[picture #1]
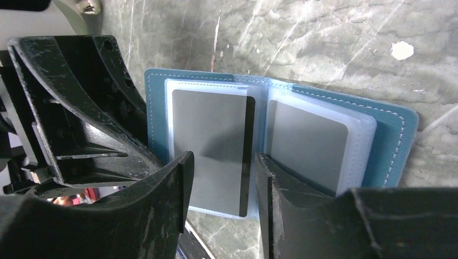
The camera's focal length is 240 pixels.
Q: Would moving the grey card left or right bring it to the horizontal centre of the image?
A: left
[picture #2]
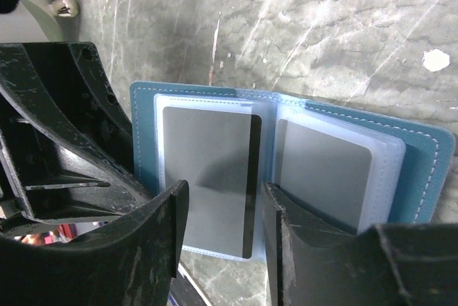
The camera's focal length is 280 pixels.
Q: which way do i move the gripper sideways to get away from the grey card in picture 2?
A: left
